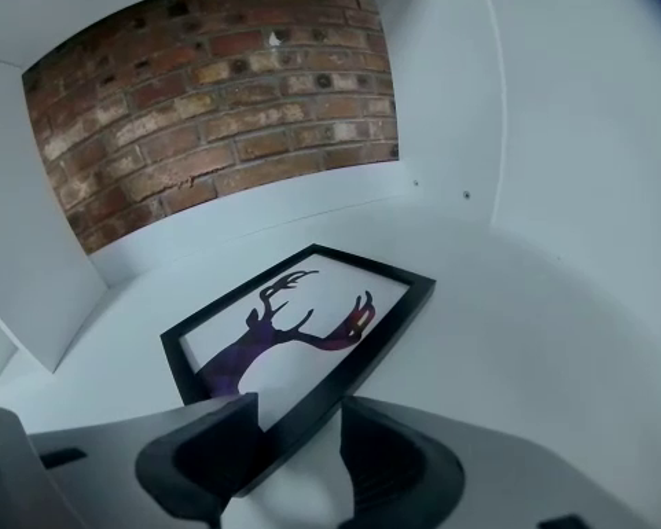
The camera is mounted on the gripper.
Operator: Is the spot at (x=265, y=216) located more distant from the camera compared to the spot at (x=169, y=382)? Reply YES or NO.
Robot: YES
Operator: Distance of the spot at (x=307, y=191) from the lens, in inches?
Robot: 15.8
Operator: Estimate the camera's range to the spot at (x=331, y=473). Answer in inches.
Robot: 2.9
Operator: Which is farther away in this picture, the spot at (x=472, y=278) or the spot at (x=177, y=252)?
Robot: spot at (x=177, y=252)
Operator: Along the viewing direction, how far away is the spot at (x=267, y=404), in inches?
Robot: 4.2
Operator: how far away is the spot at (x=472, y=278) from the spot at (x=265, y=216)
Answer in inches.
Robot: 13.5
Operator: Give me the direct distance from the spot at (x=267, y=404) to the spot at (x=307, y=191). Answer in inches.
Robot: 14.7
